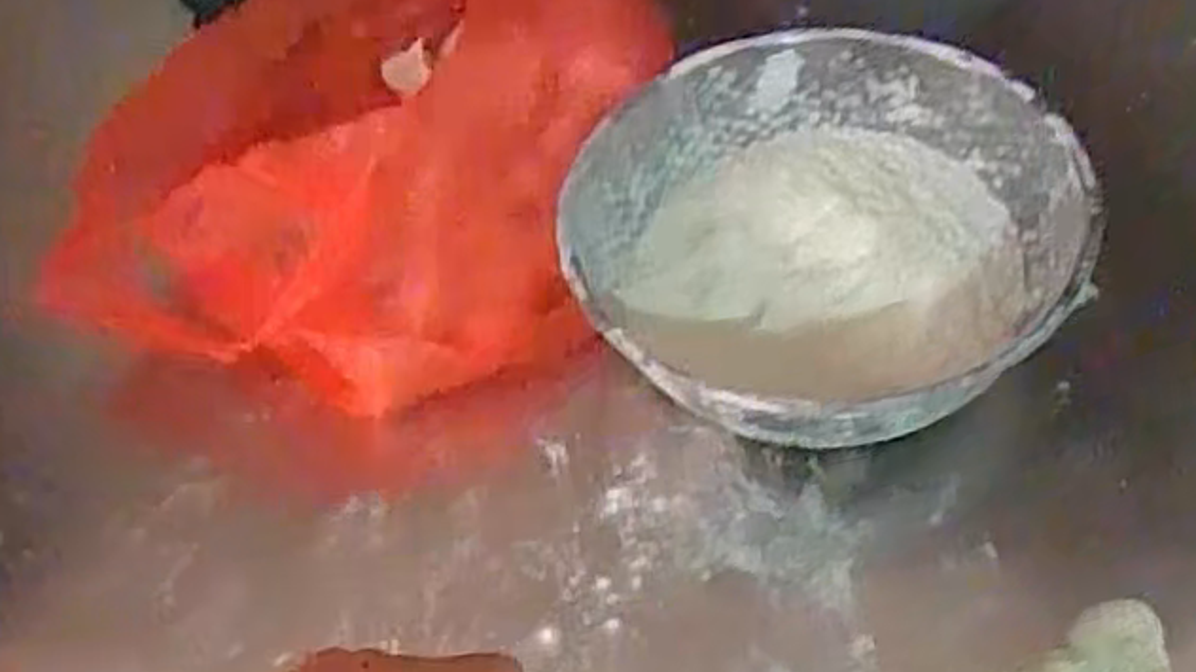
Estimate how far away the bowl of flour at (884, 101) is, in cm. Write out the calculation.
Opposite edges: (555, 238), (1101, 238)
Actual span ~ 24.9 cm
Span in the image = 1101 - 555 = 546 px
Focal length ~ 1260 px
Depth = focal length * actual span / span in the image = 1260 * 24.9 / 546 = 57.5 cm
